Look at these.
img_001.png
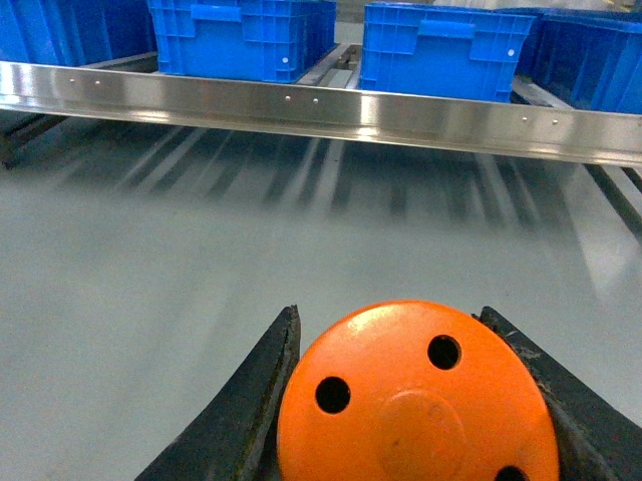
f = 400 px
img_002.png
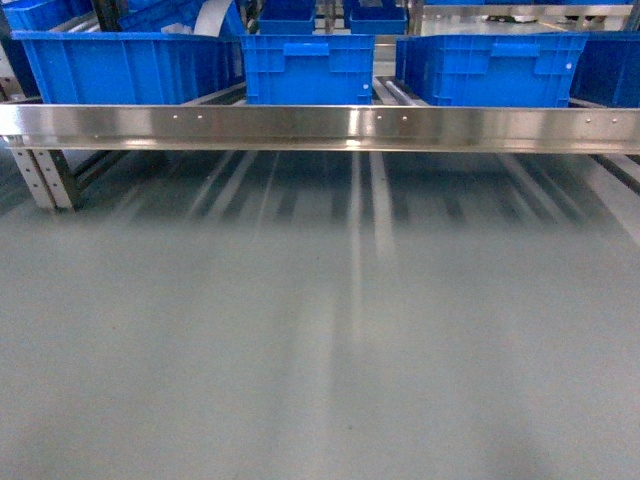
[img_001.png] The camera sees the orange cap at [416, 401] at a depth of 6.6 centimeters.
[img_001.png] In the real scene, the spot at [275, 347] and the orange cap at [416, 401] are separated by 2.8 centimeters, point to point.
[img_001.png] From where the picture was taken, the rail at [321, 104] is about 79.8 centimeters away.
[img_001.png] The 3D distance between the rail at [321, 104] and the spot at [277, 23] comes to 19.8 centimeters.
